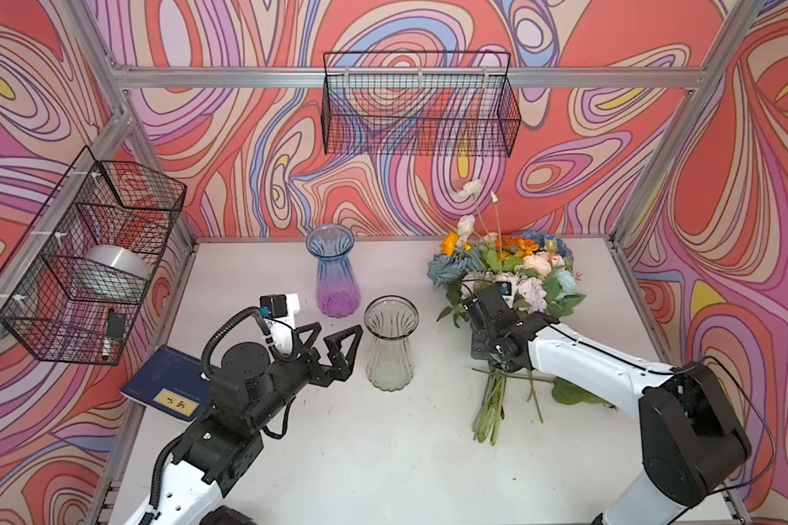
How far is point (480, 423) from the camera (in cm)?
88.9
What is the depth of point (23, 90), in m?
0.708
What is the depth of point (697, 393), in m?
0.507
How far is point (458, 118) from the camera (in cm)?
103.6
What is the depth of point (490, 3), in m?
0.860
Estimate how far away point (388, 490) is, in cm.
82.5
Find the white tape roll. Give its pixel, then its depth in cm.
(116, 273), 71.2 cm
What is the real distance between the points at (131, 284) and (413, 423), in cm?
57.6
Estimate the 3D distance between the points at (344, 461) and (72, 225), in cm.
64.2
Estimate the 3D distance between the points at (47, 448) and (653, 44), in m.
1.350
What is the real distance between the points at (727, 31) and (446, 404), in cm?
90.6
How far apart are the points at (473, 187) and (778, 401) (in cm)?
68.1
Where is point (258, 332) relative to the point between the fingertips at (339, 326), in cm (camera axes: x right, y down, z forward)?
-9.8, -0.3, -11.4
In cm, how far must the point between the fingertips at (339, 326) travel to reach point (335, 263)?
23.6
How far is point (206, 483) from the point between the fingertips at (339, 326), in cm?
29.8
